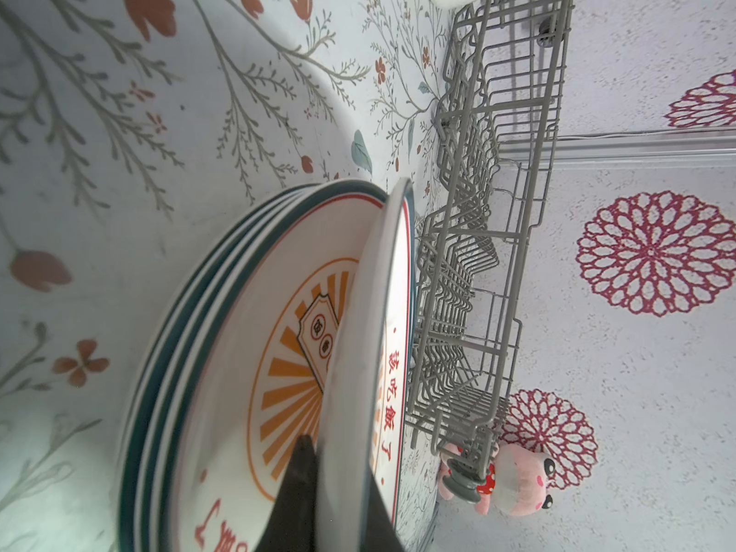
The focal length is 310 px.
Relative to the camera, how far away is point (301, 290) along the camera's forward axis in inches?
4.45

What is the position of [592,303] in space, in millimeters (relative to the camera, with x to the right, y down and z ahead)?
(413, 47, 624)

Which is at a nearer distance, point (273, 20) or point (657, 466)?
point (273, 20)

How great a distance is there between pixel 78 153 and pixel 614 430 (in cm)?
77.3

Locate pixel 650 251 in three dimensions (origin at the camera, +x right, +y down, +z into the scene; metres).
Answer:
(0.486, -0.040, 0.594)

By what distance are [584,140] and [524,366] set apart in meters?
0.418

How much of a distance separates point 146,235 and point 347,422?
75 mm

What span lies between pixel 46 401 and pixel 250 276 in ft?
0.188

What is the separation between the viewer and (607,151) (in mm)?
617

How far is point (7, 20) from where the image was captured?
0.055 meters

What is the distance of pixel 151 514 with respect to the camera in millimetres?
79

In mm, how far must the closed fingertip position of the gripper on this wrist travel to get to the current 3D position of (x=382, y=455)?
110

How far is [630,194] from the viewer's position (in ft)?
2.025

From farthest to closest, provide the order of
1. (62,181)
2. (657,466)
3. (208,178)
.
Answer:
(657,466) > (208,178) > (62,181)

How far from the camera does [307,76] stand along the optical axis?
5.21 inches

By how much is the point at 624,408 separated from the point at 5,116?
2.559 ft

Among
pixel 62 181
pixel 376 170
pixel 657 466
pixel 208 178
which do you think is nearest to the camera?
pixel 62 181

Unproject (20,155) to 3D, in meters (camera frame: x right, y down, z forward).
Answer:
(-0.076, -0.025, 0.059)

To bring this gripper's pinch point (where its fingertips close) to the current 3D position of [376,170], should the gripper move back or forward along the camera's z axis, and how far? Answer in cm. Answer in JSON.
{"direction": "forward", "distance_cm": 10.3}

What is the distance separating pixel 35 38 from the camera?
0.059m

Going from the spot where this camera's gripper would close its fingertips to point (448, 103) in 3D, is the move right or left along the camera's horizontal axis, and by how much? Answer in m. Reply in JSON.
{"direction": "right", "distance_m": 0.083}

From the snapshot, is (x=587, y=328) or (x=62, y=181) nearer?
(x=62, y=181)

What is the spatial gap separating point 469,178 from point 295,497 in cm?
40.0

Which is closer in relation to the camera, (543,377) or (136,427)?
(136,427)

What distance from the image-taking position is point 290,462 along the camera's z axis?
0.259 ft

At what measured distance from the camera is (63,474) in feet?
0.242

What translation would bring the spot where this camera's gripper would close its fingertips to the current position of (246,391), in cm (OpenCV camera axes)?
(-3.0, -1.4, 0.3)
